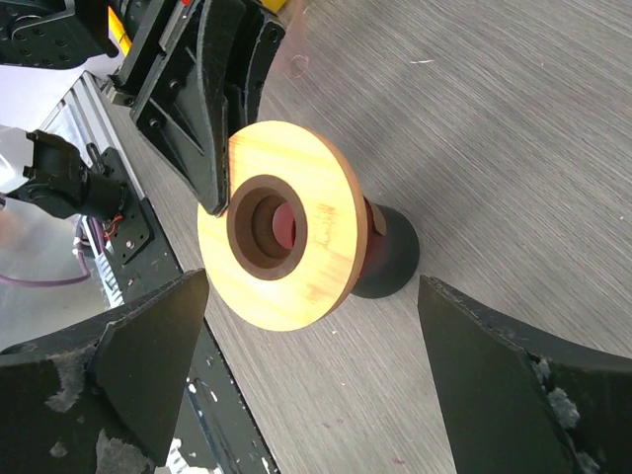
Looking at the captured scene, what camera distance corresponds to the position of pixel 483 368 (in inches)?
3.64

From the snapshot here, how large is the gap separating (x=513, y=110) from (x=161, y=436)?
371 mm

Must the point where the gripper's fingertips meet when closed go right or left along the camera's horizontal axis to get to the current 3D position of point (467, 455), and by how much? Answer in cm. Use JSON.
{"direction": "right", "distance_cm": 4.3}

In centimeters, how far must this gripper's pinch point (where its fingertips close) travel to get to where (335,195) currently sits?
6.0

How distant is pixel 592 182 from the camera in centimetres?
31.0

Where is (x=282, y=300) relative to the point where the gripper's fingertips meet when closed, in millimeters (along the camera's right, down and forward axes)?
(-16, 17, 64)

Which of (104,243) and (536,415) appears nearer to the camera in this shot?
(536,415)

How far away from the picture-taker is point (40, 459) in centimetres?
6.6

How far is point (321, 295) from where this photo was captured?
0.199 metres

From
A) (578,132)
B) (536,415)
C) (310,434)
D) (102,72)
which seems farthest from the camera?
(102,72)

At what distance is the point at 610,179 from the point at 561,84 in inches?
3.75

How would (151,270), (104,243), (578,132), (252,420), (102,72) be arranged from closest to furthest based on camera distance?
(578,132)
(252,420)
(151,270)
(104,243)
(102,72)

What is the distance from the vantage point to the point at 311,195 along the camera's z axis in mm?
202

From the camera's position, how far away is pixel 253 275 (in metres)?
0.225

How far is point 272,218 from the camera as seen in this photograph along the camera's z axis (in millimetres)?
248

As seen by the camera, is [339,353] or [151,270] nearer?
[339,353]

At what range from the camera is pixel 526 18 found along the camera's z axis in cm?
36.2

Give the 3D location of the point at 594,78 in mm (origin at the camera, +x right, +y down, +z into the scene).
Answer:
(236, -134, 325)

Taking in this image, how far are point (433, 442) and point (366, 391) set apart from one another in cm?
6.9

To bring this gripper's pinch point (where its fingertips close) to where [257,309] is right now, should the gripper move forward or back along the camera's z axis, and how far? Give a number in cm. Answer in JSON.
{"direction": "forward", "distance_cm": 7.4}

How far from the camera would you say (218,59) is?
21.7 centimetres

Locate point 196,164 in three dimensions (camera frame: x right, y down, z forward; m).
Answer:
(-0.075, -0.044, 0.237)

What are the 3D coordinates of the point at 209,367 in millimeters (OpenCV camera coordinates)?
(-124, 151, 444)

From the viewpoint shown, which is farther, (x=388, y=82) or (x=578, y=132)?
(x=388, y=82)

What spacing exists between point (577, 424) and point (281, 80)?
48.9 centimetres

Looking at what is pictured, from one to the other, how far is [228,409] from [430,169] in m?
0.331

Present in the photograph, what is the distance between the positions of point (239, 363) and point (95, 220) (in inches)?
13.37
